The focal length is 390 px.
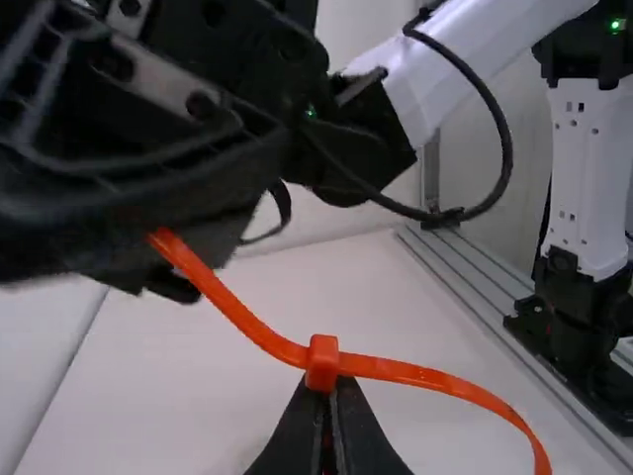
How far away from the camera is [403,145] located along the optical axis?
0.228m

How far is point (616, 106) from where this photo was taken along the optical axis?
1.013 ft

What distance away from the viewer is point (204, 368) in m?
0.596

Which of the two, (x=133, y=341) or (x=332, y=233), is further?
(x=332, y=233)

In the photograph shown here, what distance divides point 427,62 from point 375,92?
0.040m

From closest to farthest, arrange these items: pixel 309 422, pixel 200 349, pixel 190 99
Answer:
1. pixel 309 422
2. pixel 190 99
3. pixel 200 349

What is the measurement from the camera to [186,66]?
118mm

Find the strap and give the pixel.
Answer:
(425, 374)

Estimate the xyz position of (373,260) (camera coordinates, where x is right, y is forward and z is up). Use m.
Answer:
(0.103, 0.825, -0.041)

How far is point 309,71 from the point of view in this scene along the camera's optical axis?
0.124m

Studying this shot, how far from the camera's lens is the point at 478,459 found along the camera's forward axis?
1.367 feet

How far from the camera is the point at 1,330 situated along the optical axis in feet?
1.769

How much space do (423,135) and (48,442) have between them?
607 mm

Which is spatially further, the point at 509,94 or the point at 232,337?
the point at 509,94

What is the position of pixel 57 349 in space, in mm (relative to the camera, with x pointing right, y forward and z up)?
(-455, 650, -185)

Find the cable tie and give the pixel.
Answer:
(242, 319)

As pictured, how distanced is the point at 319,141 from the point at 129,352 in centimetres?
61.7

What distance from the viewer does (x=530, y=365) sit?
20.05 inches

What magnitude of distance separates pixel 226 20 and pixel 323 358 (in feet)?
0.345
